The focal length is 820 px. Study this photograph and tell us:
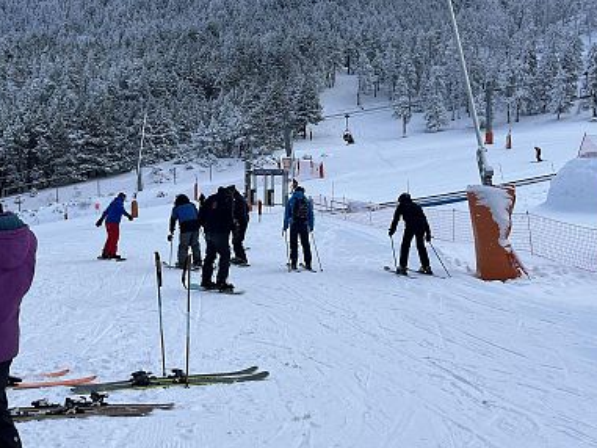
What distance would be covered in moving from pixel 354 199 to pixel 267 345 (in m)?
29.2

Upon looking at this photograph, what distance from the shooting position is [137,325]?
11003 millimetres

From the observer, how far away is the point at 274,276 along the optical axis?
51.7 ft

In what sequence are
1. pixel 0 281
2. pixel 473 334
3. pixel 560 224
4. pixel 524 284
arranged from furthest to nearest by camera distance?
pixel 560 224
pixel 524 284
pixel 473 334
pixel 0 281

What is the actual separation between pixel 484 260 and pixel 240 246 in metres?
5.25

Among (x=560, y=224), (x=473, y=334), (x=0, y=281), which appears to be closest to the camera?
(x=0, y=281)

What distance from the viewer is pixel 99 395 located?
268 inches

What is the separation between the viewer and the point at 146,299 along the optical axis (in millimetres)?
13380

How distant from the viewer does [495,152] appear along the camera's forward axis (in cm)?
5236

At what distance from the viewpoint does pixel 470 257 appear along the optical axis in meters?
17.5

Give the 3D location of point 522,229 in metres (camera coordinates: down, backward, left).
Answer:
(0.15, -21.60, -5.88)

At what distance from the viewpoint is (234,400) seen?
6920mm

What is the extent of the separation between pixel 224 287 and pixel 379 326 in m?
4.10

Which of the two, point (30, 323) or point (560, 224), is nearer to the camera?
point (30, 323)

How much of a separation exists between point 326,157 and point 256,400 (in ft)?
209

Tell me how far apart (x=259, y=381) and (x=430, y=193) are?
102 ft

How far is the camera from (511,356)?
857 centimetres

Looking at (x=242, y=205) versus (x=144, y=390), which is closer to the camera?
(x=144, y=390)

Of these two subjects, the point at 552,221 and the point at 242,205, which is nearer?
the point at 242,205

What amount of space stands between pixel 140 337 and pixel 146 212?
32.6 meters

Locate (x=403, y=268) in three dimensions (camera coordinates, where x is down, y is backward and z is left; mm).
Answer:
(836, -15269, -1951)

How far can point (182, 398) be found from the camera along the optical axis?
699 centimetres

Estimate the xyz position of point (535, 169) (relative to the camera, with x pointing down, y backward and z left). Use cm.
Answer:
(-271, -4161, -1192)
